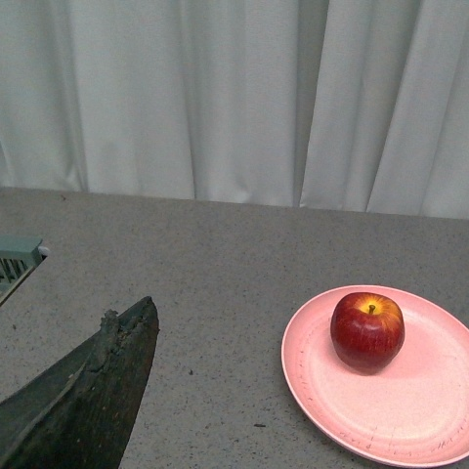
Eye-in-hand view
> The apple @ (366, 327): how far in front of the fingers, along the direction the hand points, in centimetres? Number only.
21.6
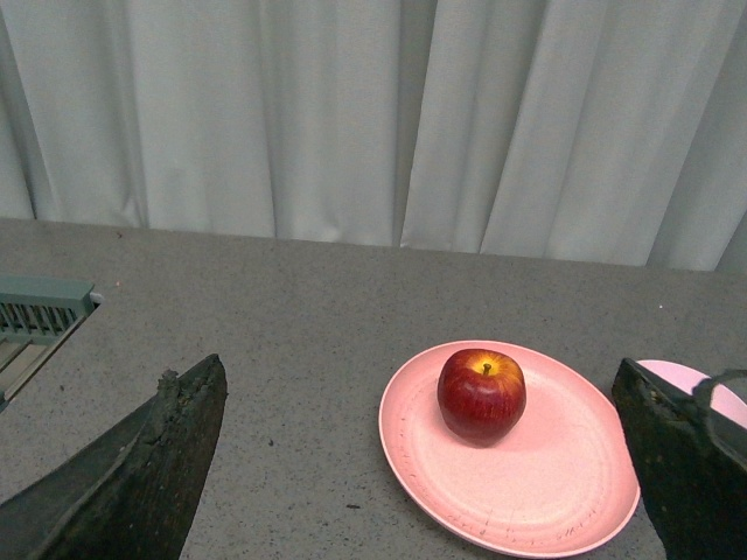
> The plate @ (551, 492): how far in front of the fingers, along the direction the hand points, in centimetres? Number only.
17.1
